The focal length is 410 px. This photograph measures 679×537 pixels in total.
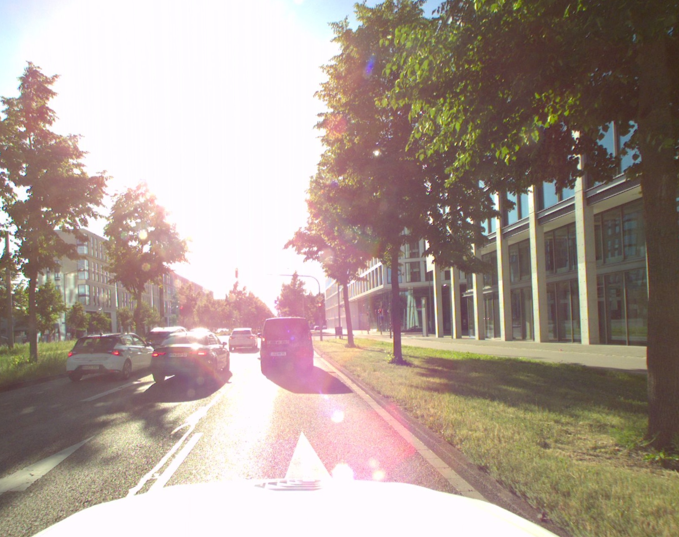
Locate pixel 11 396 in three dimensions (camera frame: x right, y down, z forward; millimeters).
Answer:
(-8288, 3113, 8944)

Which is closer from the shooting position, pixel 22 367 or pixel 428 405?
pixel 428 405

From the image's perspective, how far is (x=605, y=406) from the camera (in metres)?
6.89

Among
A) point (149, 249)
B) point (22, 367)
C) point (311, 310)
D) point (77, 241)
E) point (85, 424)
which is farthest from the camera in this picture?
point (311, 310)

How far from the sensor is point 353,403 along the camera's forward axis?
7567 millimetres

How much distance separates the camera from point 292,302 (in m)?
77.0

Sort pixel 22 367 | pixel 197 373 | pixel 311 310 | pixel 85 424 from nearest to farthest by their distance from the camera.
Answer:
1. pixel 85 424
2. pixel 197 373
3. pixel 22 367
4. pixel 311 310

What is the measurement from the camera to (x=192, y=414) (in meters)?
6.69

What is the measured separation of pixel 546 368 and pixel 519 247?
68.3 ft

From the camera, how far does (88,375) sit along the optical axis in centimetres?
1080

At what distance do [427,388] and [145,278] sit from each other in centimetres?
1911

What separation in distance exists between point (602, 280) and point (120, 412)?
1044 inches

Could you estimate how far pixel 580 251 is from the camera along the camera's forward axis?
21.9 metres

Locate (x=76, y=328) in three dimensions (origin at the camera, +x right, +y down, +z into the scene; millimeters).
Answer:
(-39562, 8565, 55753)

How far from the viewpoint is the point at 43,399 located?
27.2 feet

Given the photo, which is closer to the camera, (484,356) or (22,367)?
(22,367)

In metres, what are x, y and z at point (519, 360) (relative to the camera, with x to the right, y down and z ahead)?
(5.66, 3.00, 13.85)

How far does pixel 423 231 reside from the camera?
46.2ft

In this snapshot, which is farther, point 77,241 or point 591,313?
point 591,313

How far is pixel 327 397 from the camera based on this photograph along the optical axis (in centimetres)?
836

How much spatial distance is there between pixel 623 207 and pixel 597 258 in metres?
3.33

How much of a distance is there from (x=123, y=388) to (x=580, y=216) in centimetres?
2154

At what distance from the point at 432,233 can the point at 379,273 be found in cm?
5020
